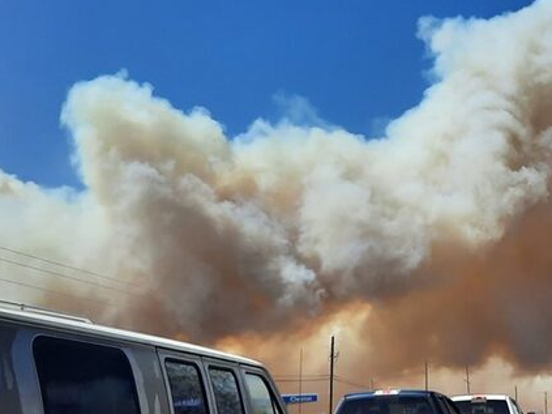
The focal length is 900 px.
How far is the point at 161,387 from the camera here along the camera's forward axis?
5.28m

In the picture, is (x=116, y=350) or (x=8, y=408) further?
(x=116, y=350)

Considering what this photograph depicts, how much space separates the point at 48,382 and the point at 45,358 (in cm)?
12

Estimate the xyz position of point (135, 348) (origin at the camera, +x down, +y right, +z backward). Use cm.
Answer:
(81, -81, -517)

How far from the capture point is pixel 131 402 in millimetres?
4936

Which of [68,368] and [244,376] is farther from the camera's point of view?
[244,376]

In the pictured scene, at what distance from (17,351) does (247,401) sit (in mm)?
2600

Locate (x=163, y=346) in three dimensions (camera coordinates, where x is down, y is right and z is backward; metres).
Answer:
(0.85, -0.69, -5.52)

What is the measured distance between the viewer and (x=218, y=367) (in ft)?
20.4

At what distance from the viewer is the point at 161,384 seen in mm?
5292

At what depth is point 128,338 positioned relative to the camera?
16.9 feet

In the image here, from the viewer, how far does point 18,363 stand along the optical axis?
4.19 meters

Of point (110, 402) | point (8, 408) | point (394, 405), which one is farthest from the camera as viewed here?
point (394, 405)

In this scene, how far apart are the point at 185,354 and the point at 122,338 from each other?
30.5 inches

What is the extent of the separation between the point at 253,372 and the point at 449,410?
637 centimetres

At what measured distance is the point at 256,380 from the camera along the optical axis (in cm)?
683

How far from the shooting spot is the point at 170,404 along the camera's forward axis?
5329 mm

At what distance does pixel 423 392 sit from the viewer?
12046mm

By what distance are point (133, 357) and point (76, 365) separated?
0.55 meters

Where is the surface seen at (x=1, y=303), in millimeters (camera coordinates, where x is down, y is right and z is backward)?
(497, -1408, -4672)

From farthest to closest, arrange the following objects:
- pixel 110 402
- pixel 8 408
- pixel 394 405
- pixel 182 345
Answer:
pixel 394 405, pixel 182 345, pixel 110 402, pixel 8 408

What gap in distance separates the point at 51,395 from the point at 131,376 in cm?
73
